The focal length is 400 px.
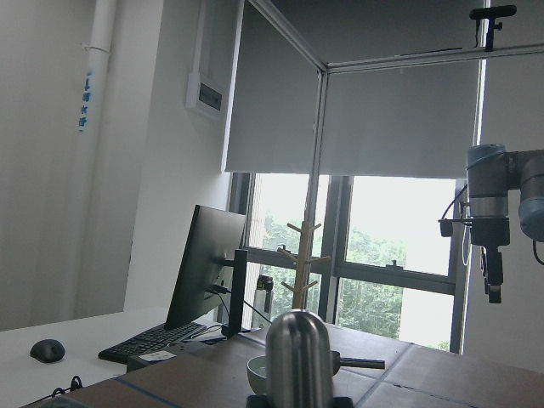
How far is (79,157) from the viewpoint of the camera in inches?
96.08

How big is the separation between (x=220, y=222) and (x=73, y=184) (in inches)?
65.23

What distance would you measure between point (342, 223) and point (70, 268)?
1838 millimetres

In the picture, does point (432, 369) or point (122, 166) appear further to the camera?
point (122, 166)

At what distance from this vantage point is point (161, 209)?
2522mm

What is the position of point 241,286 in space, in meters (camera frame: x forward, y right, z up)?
(1.219, -0.094, -0.246)

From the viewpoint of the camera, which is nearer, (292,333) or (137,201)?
(292,333)

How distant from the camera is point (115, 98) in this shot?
2.491m

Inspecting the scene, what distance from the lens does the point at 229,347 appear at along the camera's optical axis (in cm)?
100.6

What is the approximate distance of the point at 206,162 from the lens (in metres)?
2.909

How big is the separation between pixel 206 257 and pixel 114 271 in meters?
1.496

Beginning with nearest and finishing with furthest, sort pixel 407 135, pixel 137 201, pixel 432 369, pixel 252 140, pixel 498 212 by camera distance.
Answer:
1. pixel 498 212
2. pixel 432 369
3. pixel 137 201
4. pixel 407 135
5. pixel 252 140

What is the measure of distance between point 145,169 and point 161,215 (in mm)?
321

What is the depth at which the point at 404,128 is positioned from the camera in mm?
2511

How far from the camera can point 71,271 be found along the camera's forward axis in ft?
7.996

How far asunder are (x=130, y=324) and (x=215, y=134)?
1.805 metres

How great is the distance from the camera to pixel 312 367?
152mm

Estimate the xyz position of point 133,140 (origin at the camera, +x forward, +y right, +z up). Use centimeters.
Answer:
(239.8, -84.0, 39.8)

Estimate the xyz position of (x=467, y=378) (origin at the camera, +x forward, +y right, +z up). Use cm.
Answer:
(95.9, 47.6, -42.0)

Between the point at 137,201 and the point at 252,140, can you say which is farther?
the point at 252,140

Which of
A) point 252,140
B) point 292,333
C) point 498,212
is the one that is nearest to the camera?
point 292,333

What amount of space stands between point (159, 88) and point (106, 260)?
1101mm

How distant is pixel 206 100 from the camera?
2.788 meters
